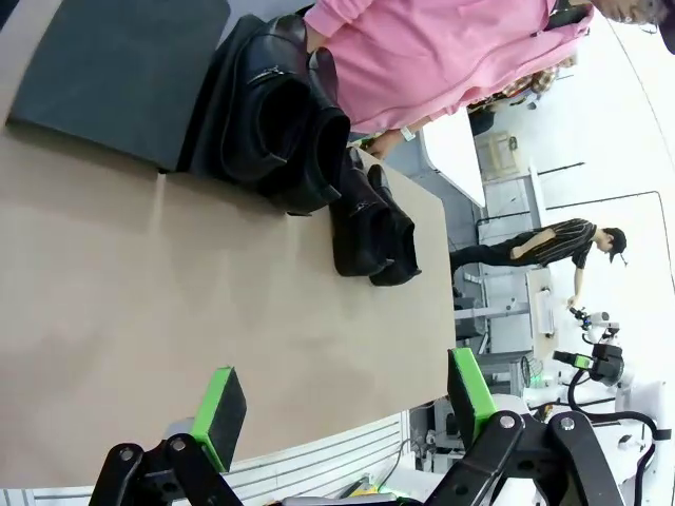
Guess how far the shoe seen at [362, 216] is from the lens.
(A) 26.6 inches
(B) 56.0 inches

(A) 26.6 inches

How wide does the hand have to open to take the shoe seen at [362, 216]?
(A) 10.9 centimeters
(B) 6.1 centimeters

(A) 10.9 centimeters

